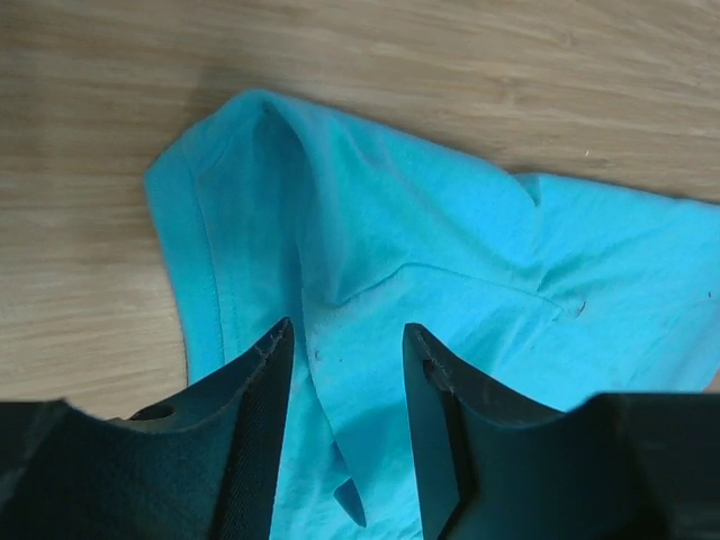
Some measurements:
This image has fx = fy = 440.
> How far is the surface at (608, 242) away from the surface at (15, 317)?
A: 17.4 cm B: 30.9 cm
B: 30.9 cm
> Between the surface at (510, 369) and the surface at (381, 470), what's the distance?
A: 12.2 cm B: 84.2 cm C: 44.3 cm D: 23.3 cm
A: 12.2 cm
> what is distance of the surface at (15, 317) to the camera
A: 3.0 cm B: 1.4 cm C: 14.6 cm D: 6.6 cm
C: 14.6 cm
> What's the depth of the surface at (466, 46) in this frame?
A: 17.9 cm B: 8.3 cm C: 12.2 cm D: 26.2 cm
A: 17.9 cm
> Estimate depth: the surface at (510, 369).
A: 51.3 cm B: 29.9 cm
B: 29.9 cm
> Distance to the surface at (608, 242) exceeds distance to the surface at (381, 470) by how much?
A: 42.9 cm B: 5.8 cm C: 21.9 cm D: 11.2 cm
B: 5.8 cm
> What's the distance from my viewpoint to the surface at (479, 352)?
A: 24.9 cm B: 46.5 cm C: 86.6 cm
A: 24.9 cm
